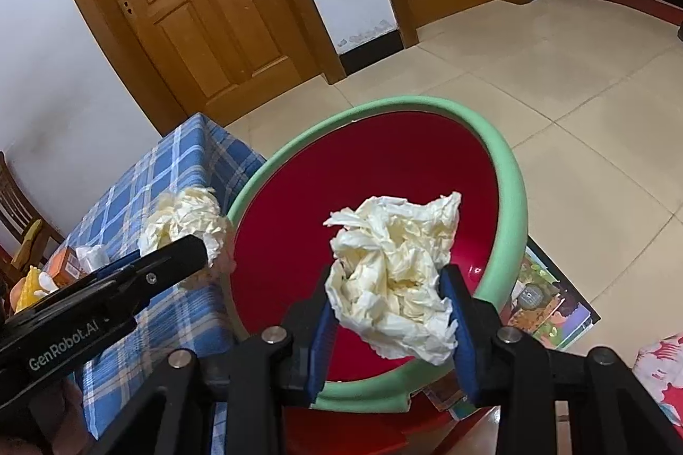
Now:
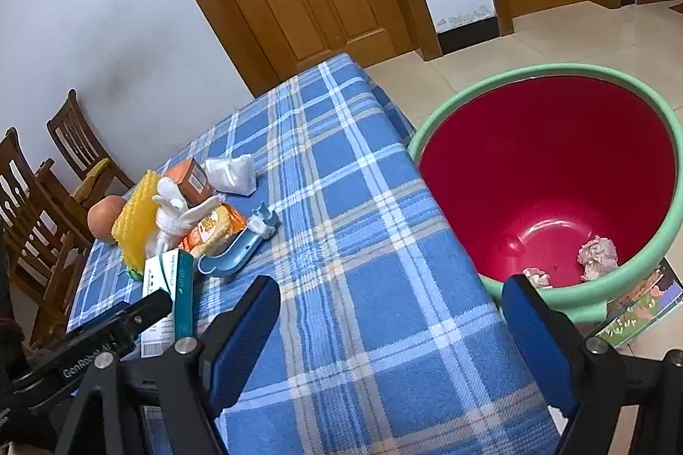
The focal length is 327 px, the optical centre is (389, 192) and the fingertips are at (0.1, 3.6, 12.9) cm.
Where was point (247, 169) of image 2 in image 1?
[100, 259]
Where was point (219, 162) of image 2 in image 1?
[84, 250]
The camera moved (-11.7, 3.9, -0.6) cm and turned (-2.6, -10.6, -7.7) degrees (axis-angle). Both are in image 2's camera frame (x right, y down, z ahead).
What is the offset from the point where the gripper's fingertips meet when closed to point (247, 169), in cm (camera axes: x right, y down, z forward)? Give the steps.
In image 1: (100, 259)
Lens distortion: too large to triangulate
Estimated depth ≈ 27.9 cm
Right of the camera ≈ -13.1 cm
Down from the camera ≈ -2.1 cm
From the fingertips = (right, down, depth) - fingertips = (-13.1, -2.1, 27.9) - (0.1, 3.6, 12.9) = (-13.2, -5.7, 15.0) cm
If I closed now, would that point be between the fingertips? no
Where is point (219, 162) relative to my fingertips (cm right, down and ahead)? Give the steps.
In image 1: (84, 250)
Lens distortion: too large to triangulate
Estimated depth ≈ 29.1 cm
Right of the camera ≈ -16.8 cm
Down from the camera ≈ -3.0 cm
From the fingertips = (right, down, depth) - fingertips = (-16.8, -3.0, 29.1) - (0.1, 3.6, 12.9) = (-16.9, -6.6, 16.2) cm
If I closed now, would that point be between the fingertips? no
